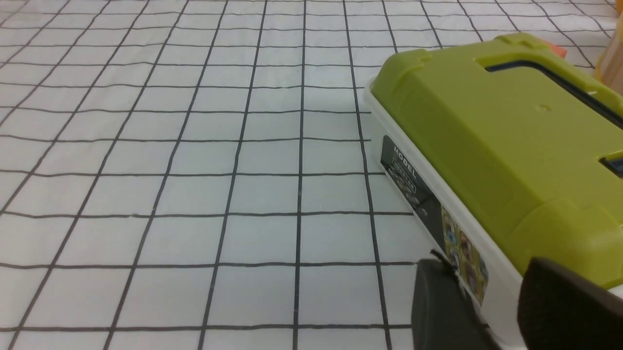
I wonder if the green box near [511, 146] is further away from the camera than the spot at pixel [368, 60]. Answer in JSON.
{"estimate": false}
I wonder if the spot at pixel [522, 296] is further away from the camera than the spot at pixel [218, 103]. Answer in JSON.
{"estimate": false}
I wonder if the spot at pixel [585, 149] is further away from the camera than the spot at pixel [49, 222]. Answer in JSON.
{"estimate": false}
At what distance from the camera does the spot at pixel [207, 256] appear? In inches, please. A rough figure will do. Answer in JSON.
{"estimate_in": 11}
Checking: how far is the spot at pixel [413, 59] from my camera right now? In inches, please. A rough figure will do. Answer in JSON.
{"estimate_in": 10}
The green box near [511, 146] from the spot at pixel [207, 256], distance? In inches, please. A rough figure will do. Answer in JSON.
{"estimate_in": 7}
